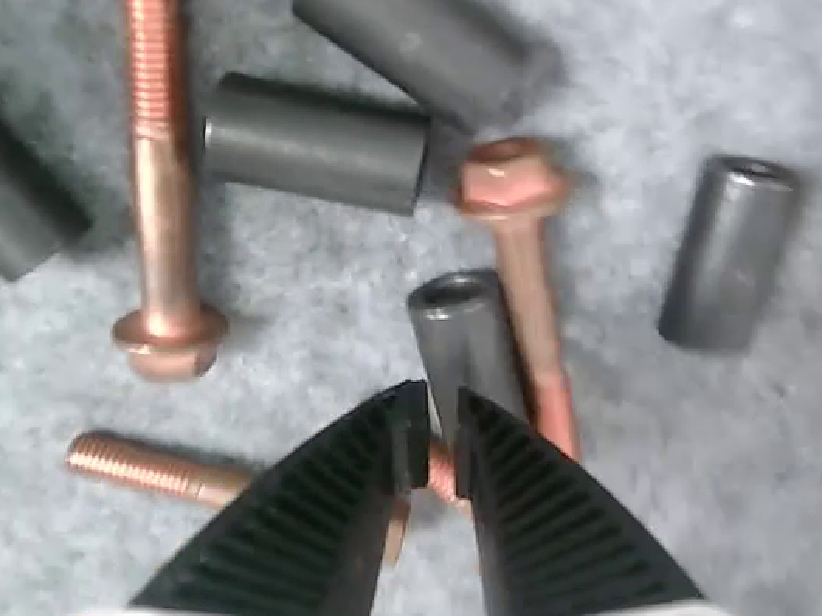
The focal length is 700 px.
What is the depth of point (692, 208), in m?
0.13
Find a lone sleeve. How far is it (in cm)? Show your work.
Location: (729, 250)
Endpoints: (704, 351), (759, 160)
Apparent span = sqrt((759 - 704)^2 + (351 - 160)^2) = 199 px
Physical span ≈ 3.7 cm
Distance = focal length * physical span / apparent span = 700 * 3.7 / 199 = 13.0 cm
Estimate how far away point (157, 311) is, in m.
0.13
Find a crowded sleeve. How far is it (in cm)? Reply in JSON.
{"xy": [469, 342], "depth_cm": 13.0}
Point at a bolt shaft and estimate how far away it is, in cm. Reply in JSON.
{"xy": [531, 306], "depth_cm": 13.3}
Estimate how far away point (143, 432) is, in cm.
15.5
